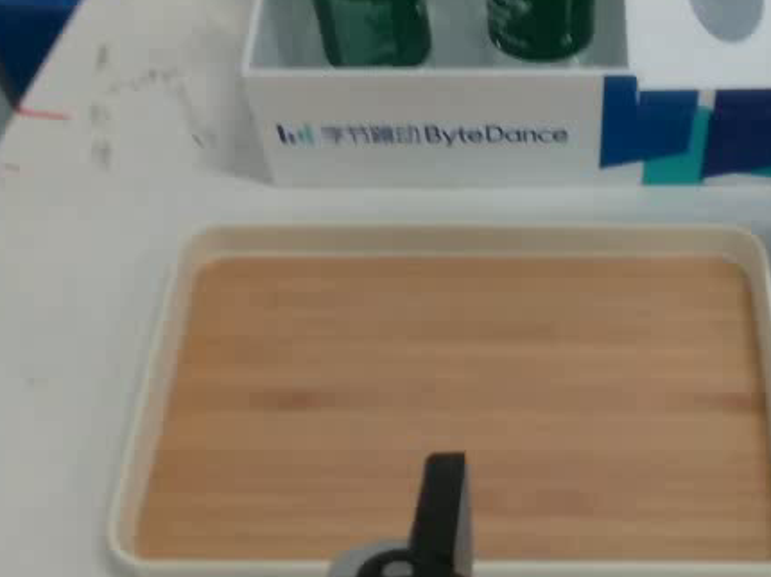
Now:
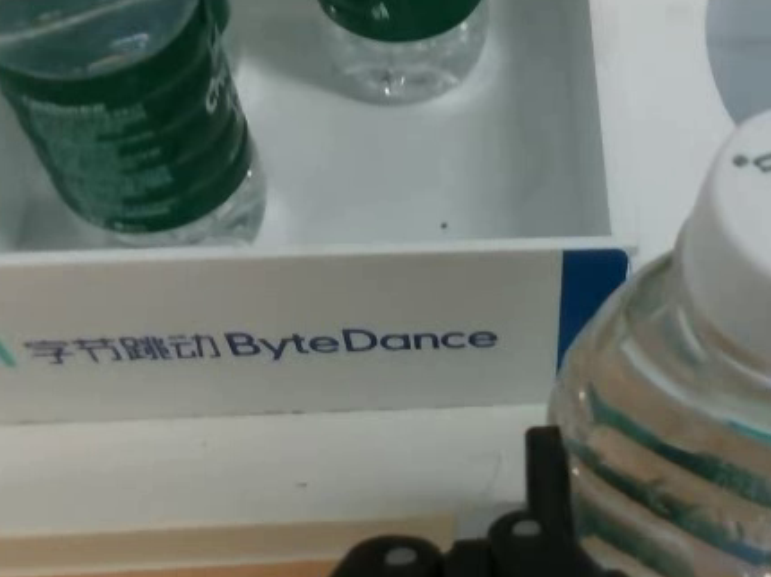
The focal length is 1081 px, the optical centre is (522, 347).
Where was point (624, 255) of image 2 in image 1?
[636, 80]
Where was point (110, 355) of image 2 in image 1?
[364, 139]
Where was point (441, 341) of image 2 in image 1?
[538, 136]
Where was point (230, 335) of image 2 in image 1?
[427, 127]
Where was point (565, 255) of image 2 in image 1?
[605, 79]
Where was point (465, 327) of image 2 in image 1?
[551, 126]
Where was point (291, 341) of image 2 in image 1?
[458, 133]
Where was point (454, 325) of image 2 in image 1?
[545, 124]
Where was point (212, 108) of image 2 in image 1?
[418, 11]
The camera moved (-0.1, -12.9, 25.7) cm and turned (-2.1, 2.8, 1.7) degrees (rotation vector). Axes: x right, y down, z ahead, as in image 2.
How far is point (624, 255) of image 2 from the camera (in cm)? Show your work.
In image 1: (636, 80)
Lens distortion: small
With the camera's turn undone = (636, 80) rotated by (2.1, -2.8, -1.7) degrees = (575, 36)
Shift in y = 36 - 255 = -219 px
Pixels from centre = 36 - 347 = -311 px
Depth = (focal length * move down - pixels from centre * move ahead) / shift = (1081 * (-12.9) - (-311) * 25.7) / (-219) = (-13944.9 - (-7992.7)) / (-219) = -5952.2 / (-219) = 27.2 cm
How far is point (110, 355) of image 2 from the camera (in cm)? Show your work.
In image 1: (364, 139)
Lens distortion: small
With the camera's turn undone = (364, 139) rotated by (2.1, -2.8, -1.7) degrees = (301, 101)
Shift in y = 101 - 355 = -254 px
Pixels from centre = 101 - 347 = -246 px
Depth = (focal length * move down - pixels from centre * move ahead) / shift = (1081 * (-12.9) - (-246) * 25.7) / (-254) = (-13944.9 - (-6322.2)) / (-254) = -7622.7 / (-254) = 30.0 cm
